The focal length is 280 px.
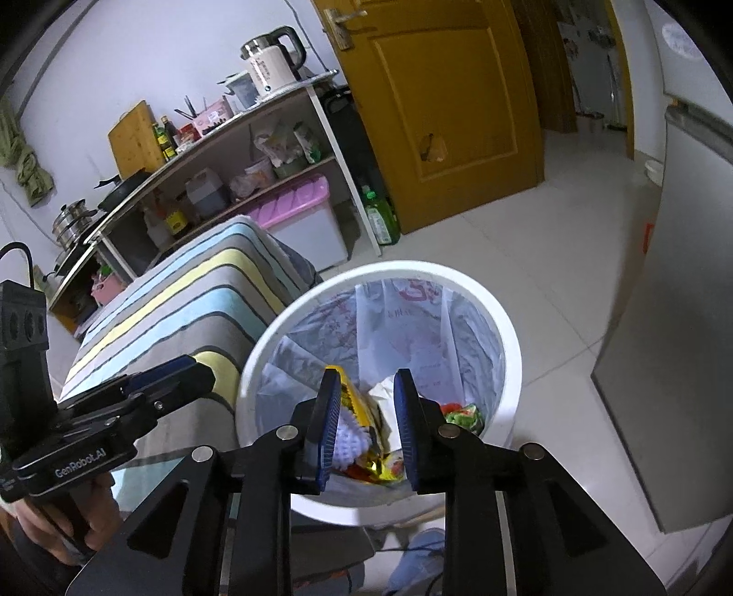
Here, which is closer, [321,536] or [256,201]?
[321,536]

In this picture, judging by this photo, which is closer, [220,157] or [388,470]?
[388,470]

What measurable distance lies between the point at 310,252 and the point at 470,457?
1.095 meters

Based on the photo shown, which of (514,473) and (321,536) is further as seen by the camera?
(321,536)

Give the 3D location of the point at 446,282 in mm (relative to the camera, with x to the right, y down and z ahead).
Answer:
(75, -24, 254)

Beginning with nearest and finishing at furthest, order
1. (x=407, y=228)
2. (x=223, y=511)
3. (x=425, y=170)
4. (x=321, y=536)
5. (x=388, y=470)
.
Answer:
(x=223, y=511), (x=321, y=536), (x=388, y=470), (x=425, y=170), (x=407, y=228)

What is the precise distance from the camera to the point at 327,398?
0.320 ft

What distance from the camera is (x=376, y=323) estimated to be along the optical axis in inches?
12.86

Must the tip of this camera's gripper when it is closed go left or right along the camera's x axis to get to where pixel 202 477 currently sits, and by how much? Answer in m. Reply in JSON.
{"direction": "left", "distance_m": 0.043}

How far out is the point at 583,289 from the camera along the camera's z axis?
2.274ft

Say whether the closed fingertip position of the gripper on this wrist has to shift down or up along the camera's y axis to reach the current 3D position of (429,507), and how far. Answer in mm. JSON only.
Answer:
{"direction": "down", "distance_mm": 75}

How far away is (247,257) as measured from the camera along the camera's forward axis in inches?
15.62

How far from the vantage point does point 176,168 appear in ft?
2.658

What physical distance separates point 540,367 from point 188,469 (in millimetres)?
741

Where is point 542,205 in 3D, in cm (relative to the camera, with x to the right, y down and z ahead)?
(80.7, -46.9, 103.8)

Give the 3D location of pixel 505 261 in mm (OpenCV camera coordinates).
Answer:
(493, -164, 892)

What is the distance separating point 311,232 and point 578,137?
7.650 feet

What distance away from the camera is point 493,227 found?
1.033 m

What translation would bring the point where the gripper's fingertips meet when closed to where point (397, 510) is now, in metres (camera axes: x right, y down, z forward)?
(0.018, 0.079, 0.002)

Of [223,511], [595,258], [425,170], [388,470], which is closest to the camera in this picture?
[223,511]

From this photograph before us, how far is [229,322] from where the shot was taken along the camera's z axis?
10.84 inches

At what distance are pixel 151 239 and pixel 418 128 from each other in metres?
1.341

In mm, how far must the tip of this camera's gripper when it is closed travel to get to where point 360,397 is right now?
167

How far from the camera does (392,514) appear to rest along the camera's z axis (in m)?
0.130

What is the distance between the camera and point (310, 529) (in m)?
0.199

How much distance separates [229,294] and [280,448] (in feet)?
0.909

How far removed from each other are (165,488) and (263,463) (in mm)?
30
